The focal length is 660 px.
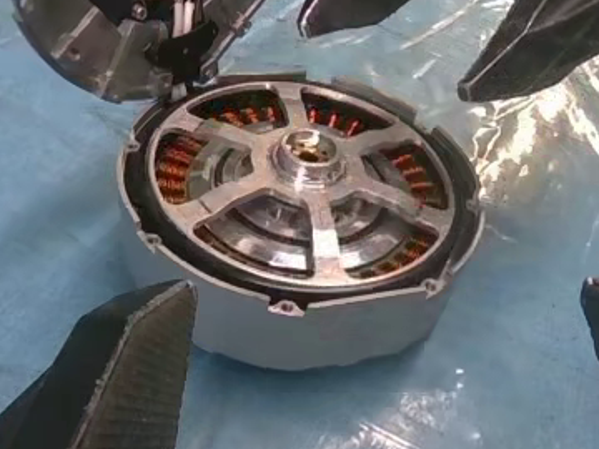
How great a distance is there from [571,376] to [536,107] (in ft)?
0.46

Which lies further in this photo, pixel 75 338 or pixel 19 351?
pixel 19 351

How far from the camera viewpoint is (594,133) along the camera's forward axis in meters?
0.27

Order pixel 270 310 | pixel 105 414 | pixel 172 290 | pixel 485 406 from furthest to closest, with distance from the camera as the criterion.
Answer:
pixel 485 406
pixel 270 310
pixel 172 290
pixel 105 414

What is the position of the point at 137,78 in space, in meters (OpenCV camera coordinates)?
(-0.041, -0.037, 0.170)

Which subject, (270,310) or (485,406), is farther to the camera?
(485,406)

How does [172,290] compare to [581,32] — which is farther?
[581,32]

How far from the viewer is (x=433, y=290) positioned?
0.495 ft

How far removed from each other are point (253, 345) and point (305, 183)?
0.04 meters

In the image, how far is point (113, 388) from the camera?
71 millimetres

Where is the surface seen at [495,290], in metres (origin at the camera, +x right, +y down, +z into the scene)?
(0.060, 0.020, 0.196)

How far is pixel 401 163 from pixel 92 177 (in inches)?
3.77

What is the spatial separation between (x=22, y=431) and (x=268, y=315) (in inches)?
3.12

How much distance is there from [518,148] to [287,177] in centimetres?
12.3

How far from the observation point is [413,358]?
0.17 m

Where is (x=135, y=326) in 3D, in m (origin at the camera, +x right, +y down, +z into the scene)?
(-0.020, 0.013, 0.080)

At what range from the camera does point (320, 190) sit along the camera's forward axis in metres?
0.17

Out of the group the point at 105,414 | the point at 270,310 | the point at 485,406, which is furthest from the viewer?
the point at 485,406

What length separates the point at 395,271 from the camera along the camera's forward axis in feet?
0.49

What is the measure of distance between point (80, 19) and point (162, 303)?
8.9cm

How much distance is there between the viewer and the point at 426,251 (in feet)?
0.52

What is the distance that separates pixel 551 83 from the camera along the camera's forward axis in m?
0.15

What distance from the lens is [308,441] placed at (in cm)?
15.1
